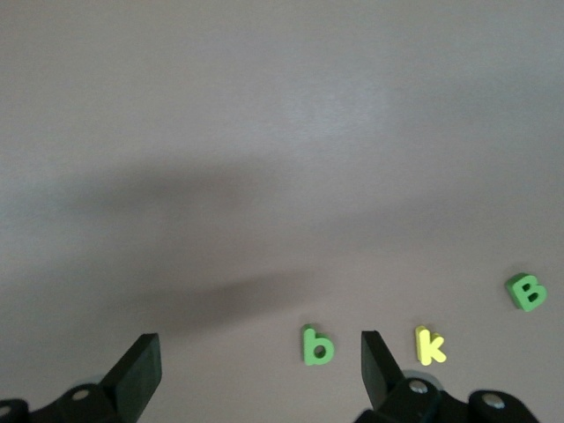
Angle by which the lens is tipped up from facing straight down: 11°
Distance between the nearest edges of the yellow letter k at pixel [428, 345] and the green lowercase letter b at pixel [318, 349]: 7.2cm
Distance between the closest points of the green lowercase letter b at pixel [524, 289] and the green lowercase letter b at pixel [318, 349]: 15.8cm
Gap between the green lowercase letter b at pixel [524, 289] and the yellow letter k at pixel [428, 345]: 7.0cm
